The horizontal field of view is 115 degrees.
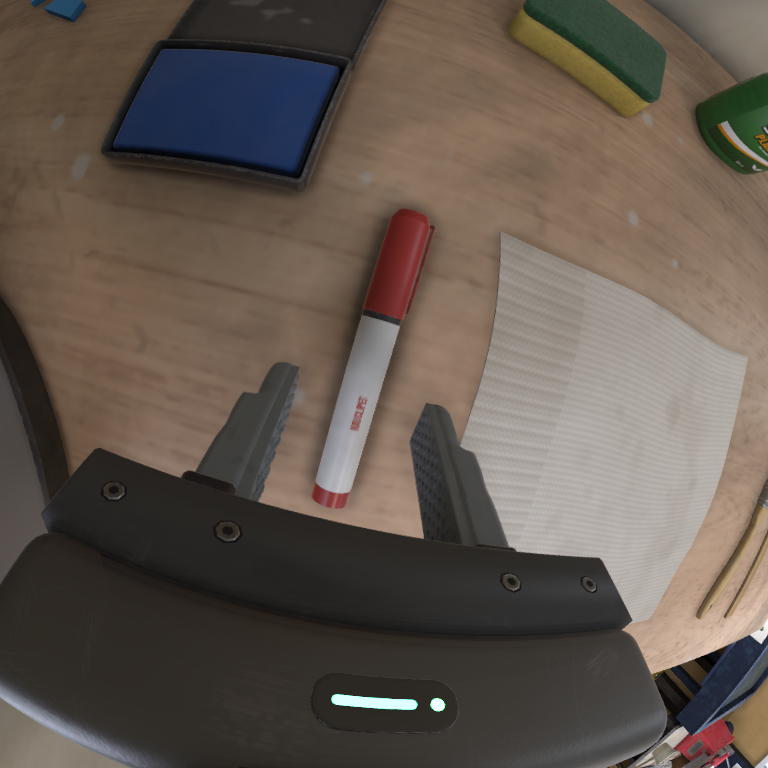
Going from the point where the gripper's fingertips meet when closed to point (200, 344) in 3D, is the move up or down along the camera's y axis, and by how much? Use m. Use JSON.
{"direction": "up", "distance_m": 0.027}

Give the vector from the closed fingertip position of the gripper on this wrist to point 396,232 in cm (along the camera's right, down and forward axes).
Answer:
(1.6, -7.1, -0.1)

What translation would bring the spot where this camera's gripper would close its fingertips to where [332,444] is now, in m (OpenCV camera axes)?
(-0.012, 0.018, 0.011)

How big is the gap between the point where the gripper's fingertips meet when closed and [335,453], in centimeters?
2.6

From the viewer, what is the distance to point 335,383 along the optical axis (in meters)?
0.174

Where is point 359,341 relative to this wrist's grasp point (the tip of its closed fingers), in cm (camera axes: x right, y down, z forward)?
(0.0, -2.6, 0.6)

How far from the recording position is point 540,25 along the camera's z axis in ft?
0.433

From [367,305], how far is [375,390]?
0.036 metres

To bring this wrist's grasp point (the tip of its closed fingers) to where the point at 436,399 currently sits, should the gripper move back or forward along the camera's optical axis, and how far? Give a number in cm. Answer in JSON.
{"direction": "forward", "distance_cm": 2.9}

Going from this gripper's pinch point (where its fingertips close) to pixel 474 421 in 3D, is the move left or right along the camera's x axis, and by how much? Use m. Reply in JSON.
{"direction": "right", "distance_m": 0.055}

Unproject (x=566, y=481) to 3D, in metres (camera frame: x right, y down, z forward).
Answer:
(0.104, 0.056, 0.198)

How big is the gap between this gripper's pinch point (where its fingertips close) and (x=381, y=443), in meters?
0.037

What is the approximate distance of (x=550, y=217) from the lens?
174mm

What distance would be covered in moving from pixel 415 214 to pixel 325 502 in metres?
0.131

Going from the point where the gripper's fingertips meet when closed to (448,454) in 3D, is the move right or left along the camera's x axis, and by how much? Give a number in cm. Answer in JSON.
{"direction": "right", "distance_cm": 3.1}

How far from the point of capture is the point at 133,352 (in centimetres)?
16.0

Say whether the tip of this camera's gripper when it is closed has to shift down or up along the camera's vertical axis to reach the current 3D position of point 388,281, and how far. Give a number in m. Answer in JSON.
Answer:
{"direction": "up", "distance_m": 0.050}

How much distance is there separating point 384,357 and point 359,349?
0.011 meters

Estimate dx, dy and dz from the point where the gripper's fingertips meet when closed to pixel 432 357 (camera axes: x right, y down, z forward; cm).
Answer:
(3.3, -2.1, 2.6)

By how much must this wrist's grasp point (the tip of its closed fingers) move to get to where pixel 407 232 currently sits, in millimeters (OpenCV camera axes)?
(20, -71, -2)
